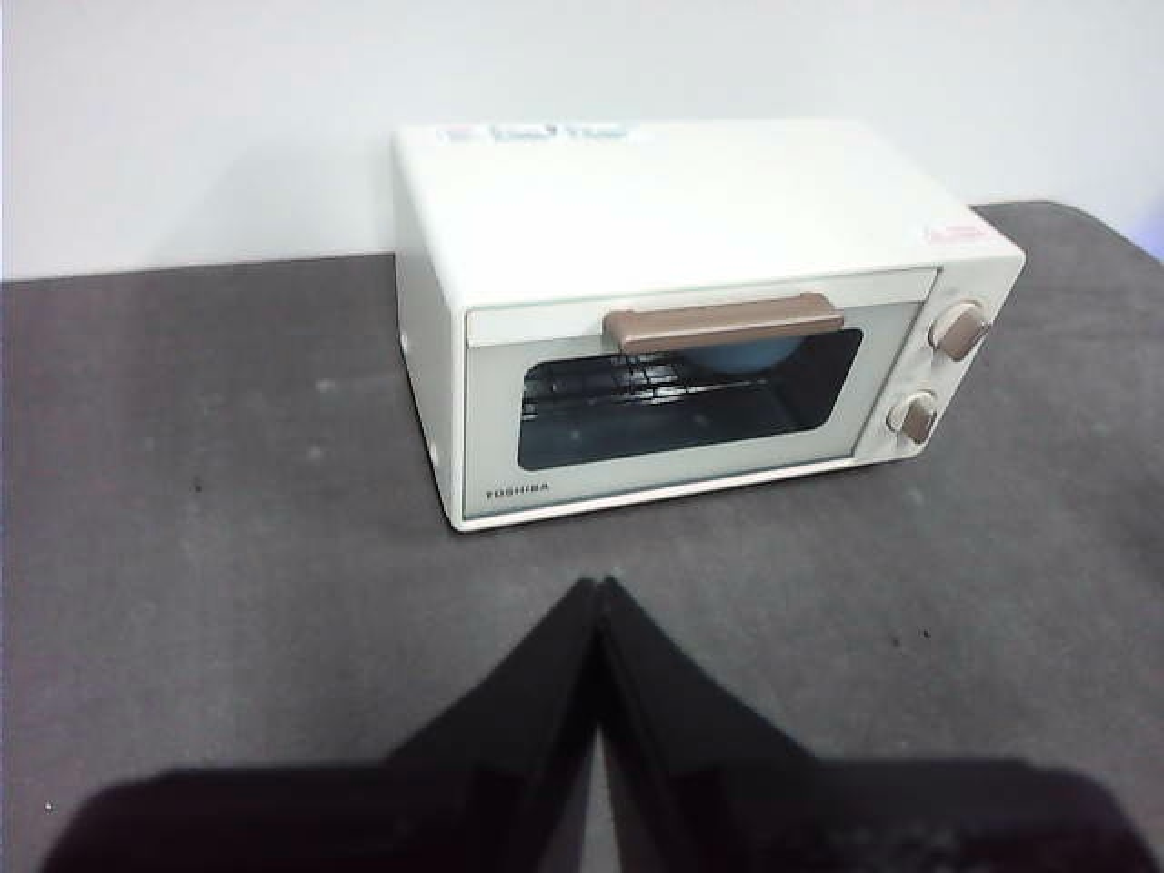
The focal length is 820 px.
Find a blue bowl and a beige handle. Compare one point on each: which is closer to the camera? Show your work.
Blue bowl: at (746, 355), depth ≈ 52.7 cm
Beige handle: at (722, 324), depth ≈ 44.1 cm
Compare the depths: 44.1 < 52.7
Answer: beige handle
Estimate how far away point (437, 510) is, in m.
0.569
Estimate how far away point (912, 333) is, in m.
0.526
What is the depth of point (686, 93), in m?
0.769
